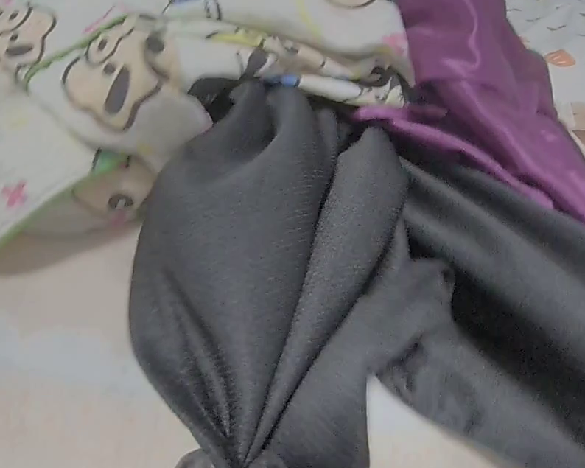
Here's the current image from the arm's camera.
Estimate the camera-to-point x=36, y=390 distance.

80 mm.

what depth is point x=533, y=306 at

106 mm.

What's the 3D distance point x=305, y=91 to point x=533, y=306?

113 mm.

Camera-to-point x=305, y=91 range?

153 mm.

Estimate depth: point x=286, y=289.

101 mm.

